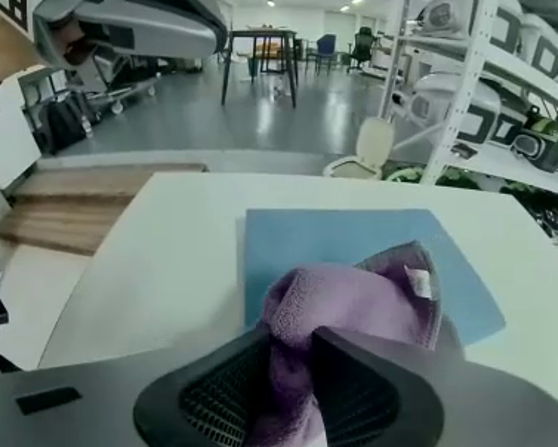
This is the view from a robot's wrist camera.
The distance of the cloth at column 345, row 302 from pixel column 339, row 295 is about 0.2 inches.
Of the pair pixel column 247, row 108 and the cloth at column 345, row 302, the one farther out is pixel column 247, row 108.
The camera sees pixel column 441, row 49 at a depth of 26.5 inches.
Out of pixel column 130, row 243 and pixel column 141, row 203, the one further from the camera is pixel column 141, row 203.
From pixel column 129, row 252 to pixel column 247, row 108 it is 84.7 inches.
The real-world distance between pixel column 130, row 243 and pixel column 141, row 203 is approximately 2.6 inches.
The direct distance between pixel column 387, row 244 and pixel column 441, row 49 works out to 43.0 inches.
